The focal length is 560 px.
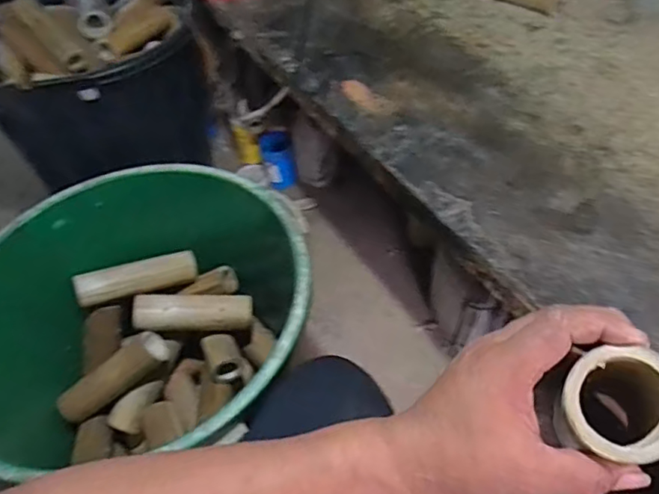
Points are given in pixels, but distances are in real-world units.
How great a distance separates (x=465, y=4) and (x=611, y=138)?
0.43 metres

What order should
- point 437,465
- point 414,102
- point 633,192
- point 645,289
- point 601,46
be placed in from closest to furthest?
1. point 437,465
2. point 645,289
3. point 633,192
4. point 414,102
5. point 601,46

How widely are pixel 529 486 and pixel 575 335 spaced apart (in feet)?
0.26

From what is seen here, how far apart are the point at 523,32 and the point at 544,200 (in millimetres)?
425

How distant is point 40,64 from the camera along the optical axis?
1160 mm

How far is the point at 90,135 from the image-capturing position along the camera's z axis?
3.693 feet

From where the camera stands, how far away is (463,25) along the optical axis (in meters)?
1.01

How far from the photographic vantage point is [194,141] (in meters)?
1.34

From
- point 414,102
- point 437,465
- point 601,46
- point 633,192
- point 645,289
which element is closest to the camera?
point 437,465

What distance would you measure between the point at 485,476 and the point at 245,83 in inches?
55.80

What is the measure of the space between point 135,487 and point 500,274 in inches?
18.99

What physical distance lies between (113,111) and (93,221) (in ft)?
1.19

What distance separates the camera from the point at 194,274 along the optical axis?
94.6 centimetres

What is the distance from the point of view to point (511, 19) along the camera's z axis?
3.372 ft

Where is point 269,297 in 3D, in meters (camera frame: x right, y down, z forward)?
(-0.107, 0.091, 1.006)

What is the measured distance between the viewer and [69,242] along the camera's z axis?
2.694 feet

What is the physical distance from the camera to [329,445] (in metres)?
0.32

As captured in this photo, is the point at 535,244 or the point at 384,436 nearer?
the point at 384,436

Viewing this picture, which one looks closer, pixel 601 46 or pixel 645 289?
pixel 645 289

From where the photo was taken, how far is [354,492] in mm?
304

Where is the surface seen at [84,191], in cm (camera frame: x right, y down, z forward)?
(-34.8, -8.0, 79.8)

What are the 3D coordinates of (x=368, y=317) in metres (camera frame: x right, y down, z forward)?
(0.088, 0.158, 1.249)
